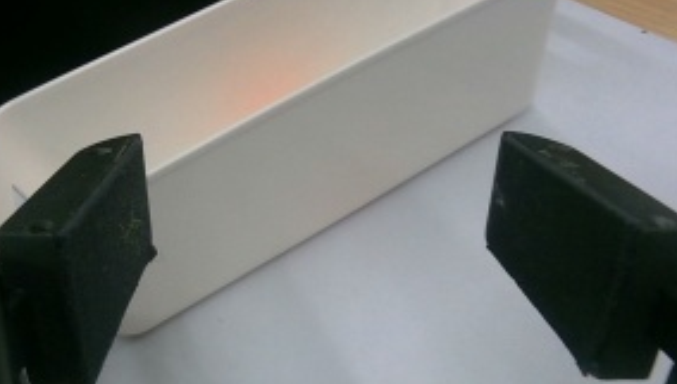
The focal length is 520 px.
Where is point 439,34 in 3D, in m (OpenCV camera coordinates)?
(0.042, -0.067, 0.223)

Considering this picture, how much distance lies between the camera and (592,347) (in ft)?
0.272

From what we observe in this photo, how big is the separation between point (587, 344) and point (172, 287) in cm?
19.0

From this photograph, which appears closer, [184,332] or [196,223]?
[196,223]

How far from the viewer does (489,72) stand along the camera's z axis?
0.858 feet

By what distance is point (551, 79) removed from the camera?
32.8cm

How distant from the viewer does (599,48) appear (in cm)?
34.0

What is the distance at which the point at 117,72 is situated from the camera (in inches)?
9.85

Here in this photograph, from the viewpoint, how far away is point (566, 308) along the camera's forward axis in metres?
0.088

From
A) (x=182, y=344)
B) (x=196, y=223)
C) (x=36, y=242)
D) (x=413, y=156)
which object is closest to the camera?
(x=36, y=242)

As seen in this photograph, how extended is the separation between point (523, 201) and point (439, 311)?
15.1cm

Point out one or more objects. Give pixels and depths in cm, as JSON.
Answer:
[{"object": "bin wall", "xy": [351, 120], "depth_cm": 22.8}]

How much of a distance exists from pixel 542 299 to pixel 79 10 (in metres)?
0.832

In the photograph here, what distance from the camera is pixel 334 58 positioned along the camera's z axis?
1.042ft

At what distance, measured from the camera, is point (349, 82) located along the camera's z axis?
21.3 cm

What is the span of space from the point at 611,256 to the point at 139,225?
0.078 metres

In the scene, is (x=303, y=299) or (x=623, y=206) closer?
(x=623, y=206)

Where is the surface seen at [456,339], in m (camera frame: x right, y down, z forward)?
(0.050, 0.063, 0.229)
